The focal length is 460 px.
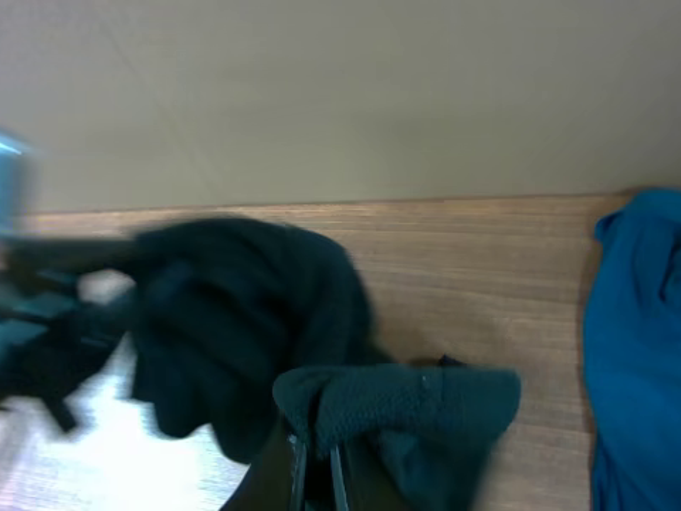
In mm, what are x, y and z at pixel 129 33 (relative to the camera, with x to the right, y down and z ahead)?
(-174, -183, 371)

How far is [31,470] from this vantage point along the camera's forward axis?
47.9cm

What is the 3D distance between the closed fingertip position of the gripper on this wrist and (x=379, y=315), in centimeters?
39.4

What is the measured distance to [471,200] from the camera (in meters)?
0.531

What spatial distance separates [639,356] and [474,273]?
0.527 ft

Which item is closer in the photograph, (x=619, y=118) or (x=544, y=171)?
(x=619, y=118)

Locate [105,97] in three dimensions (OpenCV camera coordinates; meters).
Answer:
(-0.230, -0.155, 0.440)

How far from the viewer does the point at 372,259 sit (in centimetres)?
52.1

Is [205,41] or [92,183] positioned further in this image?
[92,183]

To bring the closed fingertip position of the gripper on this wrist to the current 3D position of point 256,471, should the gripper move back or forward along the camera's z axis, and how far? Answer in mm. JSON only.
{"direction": "back", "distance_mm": 31}

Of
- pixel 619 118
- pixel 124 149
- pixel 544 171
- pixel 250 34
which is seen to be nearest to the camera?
pixel 250 34

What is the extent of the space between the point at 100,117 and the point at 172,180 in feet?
0.379

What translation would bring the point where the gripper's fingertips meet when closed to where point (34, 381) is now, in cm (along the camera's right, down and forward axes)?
(-12.4, 1.8, 9.1)

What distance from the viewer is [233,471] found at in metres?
0.438

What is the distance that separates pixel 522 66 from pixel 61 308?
359mm

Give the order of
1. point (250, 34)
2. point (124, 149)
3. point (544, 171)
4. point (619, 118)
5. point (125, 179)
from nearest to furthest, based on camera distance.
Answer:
point (250, 34)
point (619, 118)
point (544, 171)
point (124, 149)
point (125, 179)

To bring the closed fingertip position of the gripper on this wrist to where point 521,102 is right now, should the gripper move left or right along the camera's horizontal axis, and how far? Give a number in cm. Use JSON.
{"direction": "right", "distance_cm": 15.9}

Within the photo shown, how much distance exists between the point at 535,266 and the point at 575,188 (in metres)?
0.100

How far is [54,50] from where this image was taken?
394 mm

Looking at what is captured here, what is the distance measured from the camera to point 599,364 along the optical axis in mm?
411

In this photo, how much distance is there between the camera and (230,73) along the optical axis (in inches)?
15.76

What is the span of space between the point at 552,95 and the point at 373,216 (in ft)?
0.749

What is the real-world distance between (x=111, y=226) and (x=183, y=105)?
272 mm

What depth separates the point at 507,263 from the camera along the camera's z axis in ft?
1.593

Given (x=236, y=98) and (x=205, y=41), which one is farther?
(x=236, y=98)

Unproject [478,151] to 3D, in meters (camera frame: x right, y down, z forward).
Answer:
(0.138, -0.104, 0.462)

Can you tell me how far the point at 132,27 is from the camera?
36.7 centimetres
